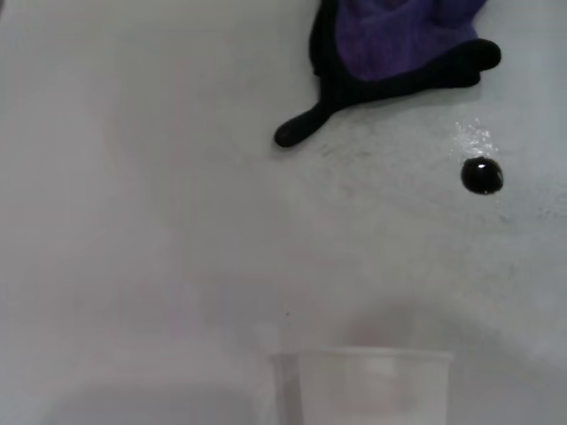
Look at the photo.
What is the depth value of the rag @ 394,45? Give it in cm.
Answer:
~35.7 cm
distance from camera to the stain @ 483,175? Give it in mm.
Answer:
~330 mm
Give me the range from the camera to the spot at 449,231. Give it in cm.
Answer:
~32.1 cm
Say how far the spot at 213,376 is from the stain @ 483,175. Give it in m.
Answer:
~0.199 m
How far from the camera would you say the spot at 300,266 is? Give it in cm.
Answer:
~32.1 cm
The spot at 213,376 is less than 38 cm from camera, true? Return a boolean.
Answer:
true
